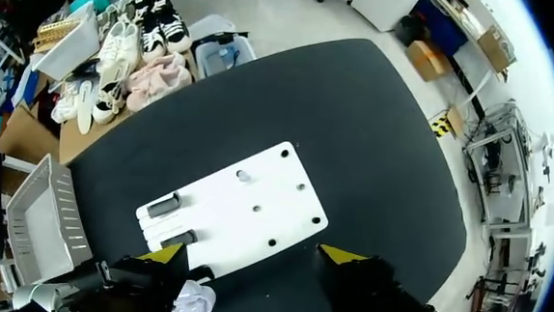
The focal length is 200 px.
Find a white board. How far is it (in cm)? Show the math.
Position in the image: (249, 215)
Edge pixels: (212, 174), (251, 263)
Size in the image = √((251 - 212)² + (263 - 174)²) = 97 px
Real size ≈ 16.0 cm
Depth = focal length × real size / size in the image = 200 × 16.0 / 97 = 33.0 cm
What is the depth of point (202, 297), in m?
0.160
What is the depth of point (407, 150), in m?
0.351
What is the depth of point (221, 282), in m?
0.305
